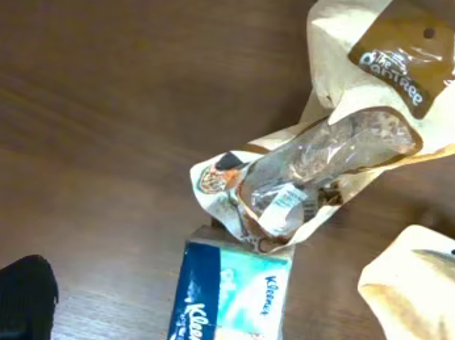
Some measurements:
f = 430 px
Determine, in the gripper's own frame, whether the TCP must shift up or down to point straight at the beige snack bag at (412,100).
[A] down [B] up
[A] down
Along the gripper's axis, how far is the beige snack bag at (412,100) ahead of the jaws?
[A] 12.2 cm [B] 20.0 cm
[B] 20.0 cm
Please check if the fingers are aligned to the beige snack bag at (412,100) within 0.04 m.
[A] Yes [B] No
[B] No
